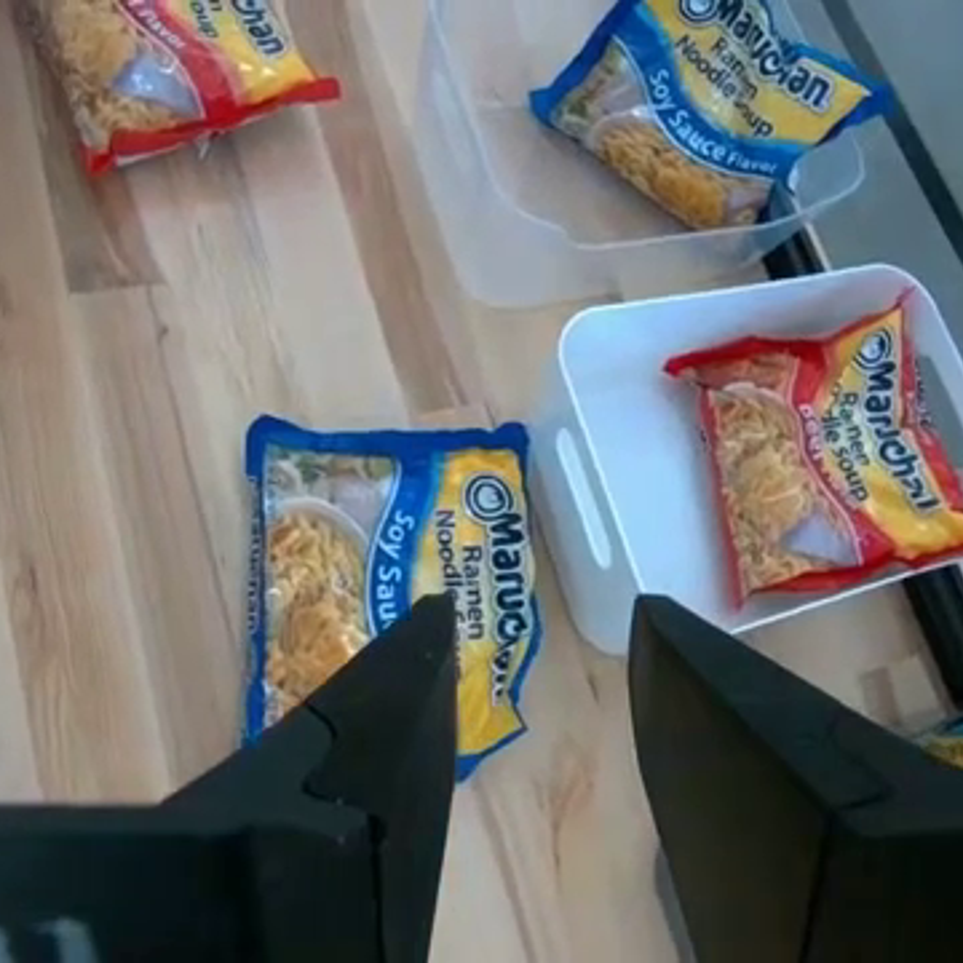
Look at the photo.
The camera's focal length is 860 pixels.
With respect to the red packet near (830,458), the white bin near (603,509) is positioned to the left in the frame.
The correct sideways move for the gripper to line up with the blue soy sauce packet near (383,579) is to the left.
